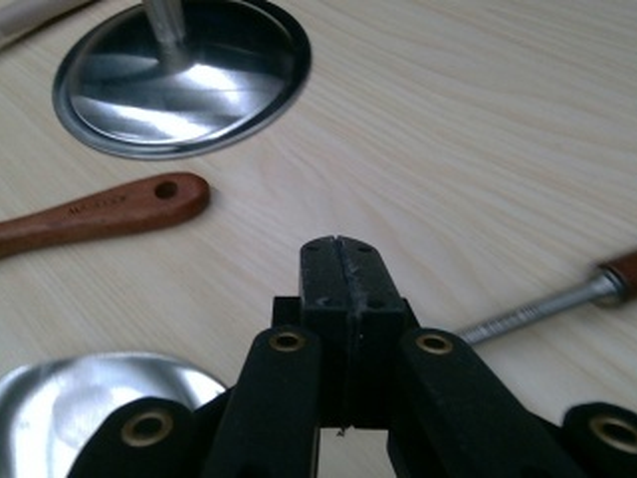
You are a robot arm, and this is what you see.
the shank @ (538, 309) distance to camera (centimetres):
16.0
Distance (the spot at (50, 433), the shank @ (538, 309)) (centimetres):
17.6
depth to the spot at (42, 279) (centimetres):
17.4
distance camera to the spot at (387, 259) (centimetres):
17.8
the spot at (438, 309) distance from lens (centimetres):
16.6
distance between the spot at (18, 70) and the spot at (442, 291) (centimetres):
27.0
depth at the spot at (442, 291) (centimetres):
17.0
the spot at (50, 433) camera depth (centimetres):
14.2
